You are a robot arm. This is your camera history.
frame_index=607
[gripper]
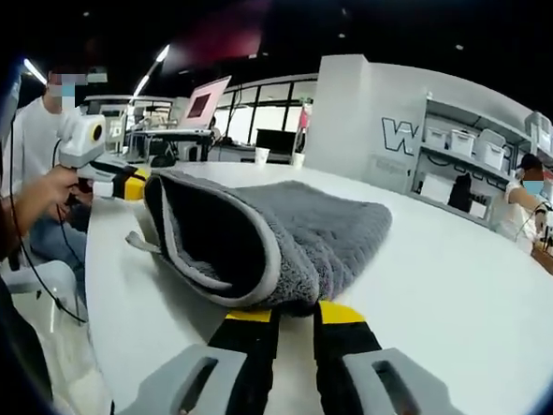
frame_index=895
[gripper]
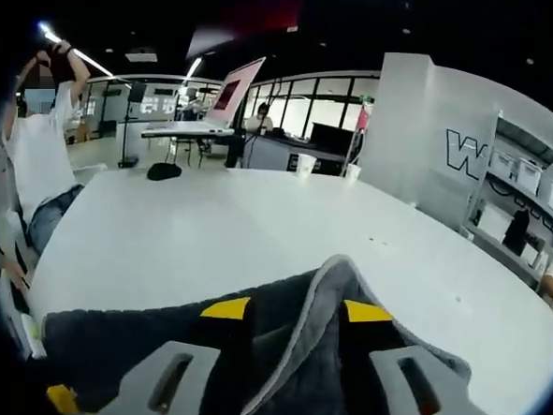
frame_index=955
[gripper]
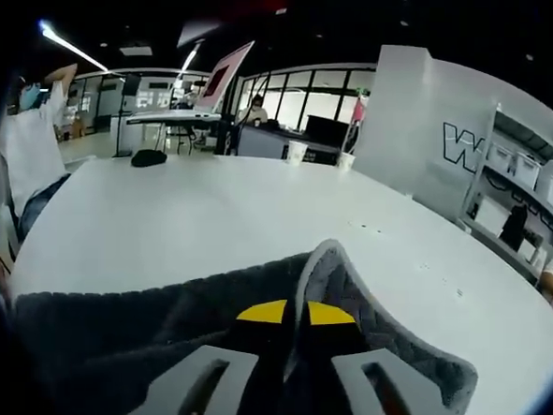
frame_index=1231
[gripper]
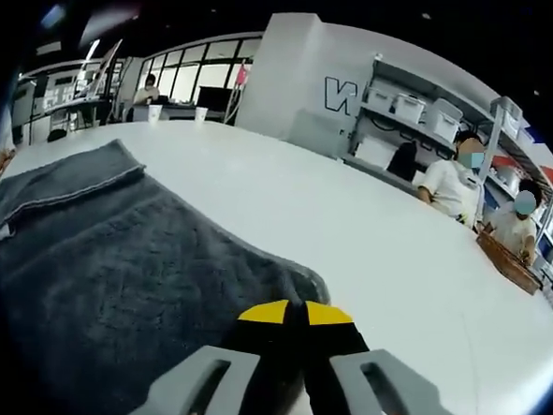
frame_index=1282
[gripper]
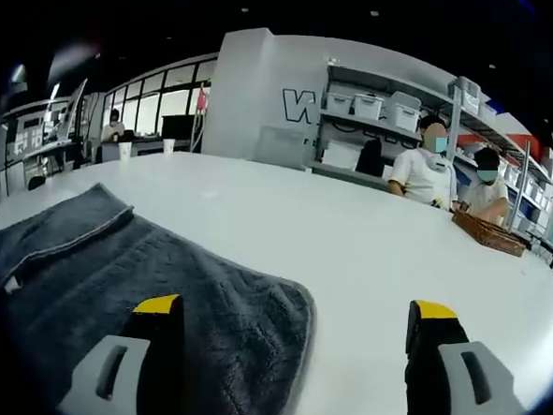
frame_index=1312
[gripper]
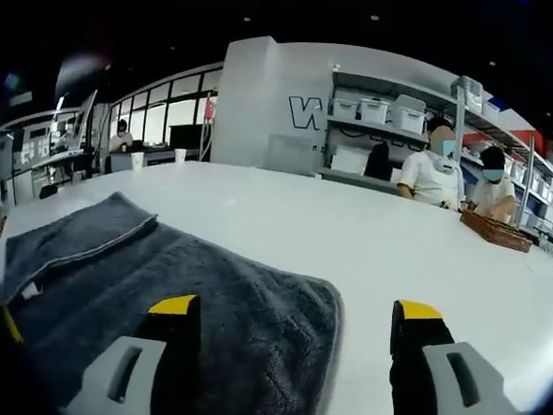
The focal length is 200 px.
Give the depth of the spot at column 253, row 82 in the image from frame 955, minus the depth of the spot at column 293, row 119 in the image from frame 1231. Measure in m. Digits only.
2.61
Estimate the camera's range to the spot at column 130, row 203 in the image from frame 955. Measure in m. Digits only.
0.25
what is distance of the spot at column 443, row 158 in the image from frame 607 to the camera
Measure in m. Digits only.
1.80
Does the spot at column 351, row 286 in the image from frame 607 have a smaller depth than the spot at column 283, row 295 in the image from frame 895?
Yep.
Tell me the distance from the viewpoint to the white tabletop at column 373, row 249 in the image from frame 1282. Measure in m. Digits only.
0.29
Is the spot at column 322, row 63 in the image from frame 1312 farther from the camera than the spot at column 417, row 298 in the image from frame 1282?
Yep.
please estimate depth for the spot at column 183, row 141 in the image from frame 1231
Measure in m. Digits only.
0.50
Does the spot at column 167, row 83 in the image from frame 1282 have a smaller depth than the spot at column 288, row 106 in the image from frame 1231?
Nope.
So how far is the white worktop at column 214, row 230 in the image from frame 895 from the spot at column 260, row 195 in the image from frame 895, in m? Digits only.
0.20
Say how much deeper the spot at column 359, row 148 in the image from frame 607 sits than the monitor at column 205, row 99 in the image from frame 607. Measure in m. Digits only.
1.69
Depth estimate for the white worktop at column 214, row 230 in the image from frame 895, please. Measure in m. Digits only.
0.30
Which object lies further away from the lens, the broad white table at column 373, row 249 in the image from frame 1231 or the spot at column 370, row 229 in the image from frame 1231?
spot at column 370, row 229 in the image from frame 1231
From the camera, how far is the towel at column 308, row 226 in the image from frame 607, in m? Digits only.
0.24
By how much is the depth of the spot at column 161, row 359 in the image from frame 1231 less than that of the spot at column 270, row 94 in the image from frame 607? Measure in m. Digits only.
3.95
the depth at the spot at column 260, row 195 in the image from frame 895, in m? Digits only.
0.48
